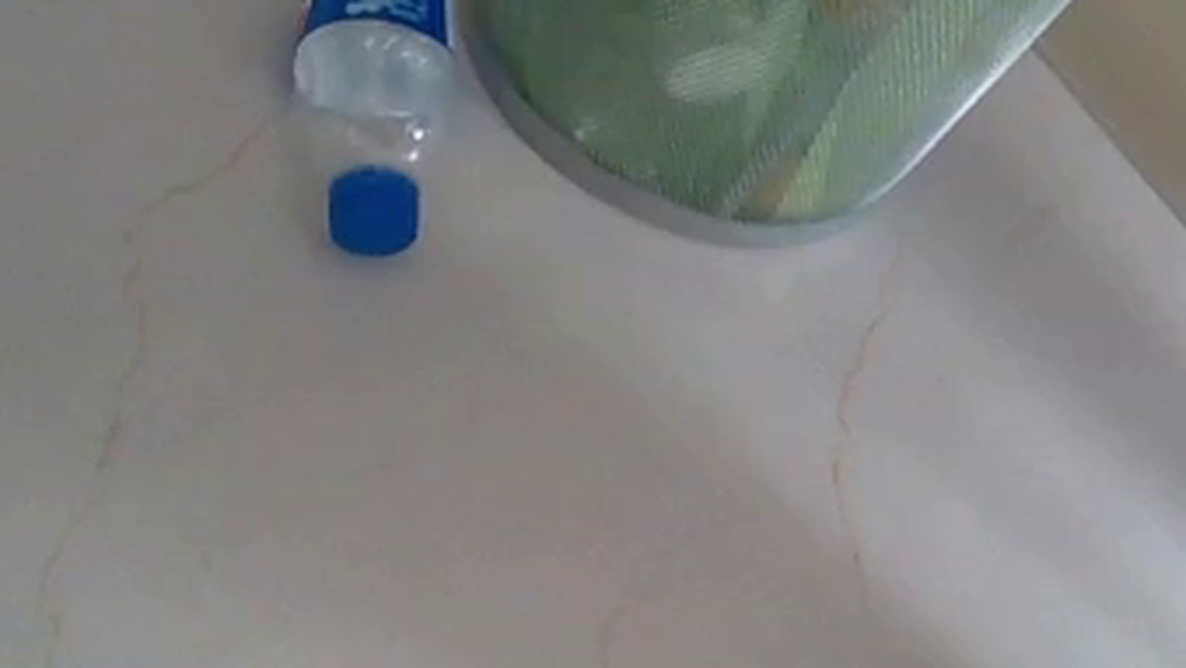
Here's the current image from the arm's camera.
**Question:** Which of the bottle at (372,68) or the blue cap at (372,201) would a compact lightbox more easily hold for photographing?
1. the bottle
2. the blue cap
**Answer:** 2. the blue cap

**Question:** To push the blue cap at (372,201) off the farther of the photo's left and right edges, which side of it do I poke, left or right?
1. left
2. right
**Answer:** 1. left

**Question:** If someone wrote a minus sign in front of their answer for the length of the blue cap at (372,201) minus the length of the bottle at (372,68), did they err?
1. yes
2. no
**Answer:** 2. no

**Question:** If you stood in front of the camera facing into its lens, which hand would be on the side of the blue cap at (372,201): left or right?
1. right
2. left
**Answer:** 1. right

